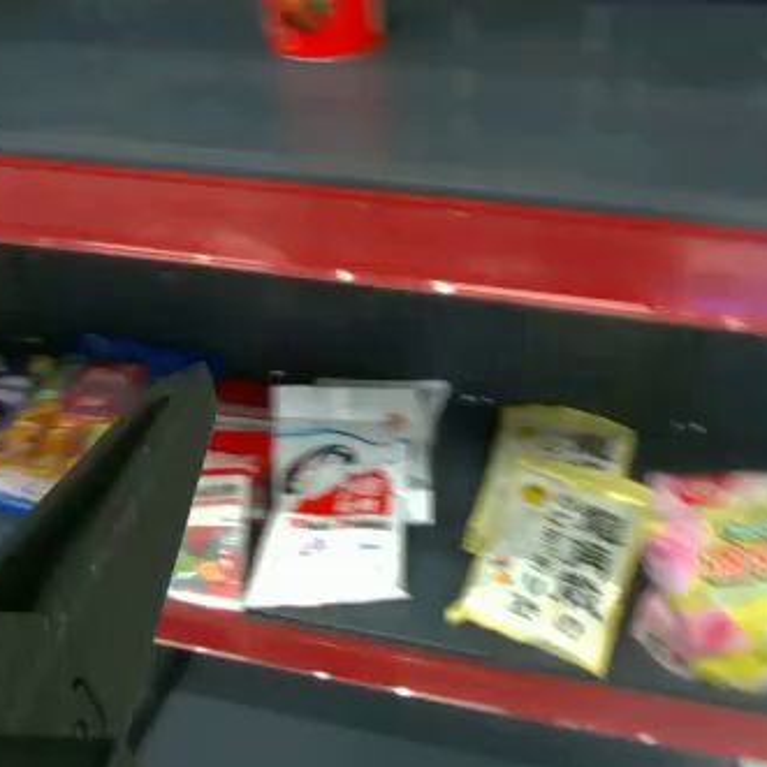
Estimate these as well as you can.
Prompt: How wide is the yellow candy bag at <552, 568> from the gripper's point of view?
Response: Roughly 132 millimeters.

Prompt: How far does the red can at <332, 38> lie from the point of view of this shot?
Response: Roughly 435 millimeters.

Prompt: Need depth of the yellow candy bag at <552, 568> from the camera.
Response: Roughly 660 millimeters.

